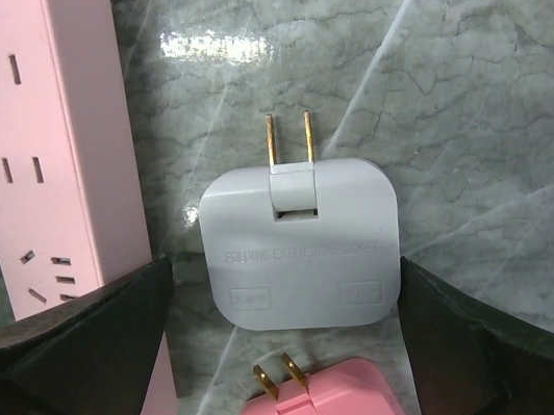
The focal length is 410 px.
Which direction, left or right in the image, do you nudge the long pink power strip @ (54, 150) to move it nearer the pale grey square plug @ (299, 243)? right
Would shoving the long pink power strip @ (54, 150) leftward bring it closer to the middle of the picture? no
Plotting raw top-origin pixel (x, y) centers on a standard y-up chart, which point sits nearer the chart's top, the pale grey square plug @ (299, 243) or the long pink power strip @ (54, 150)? the pale grey square plug
